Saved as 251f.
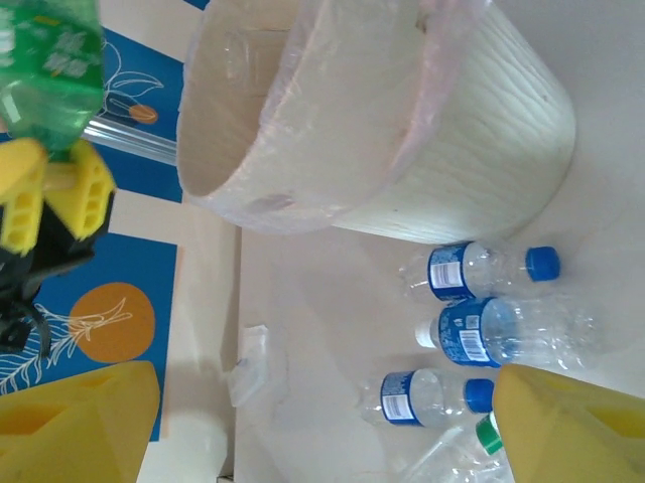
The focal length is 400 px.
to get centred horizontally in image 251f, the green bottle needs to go right.
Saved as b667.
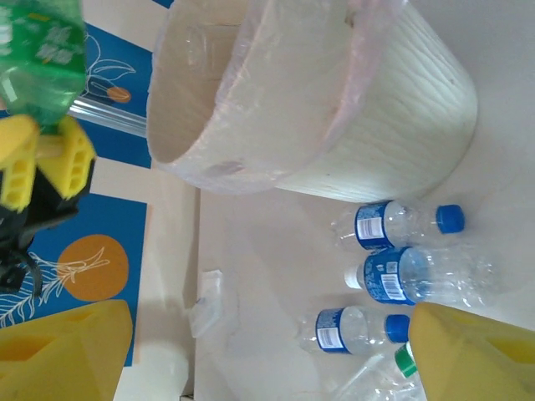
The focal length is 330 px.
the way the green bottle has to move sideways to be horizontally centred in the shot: right.
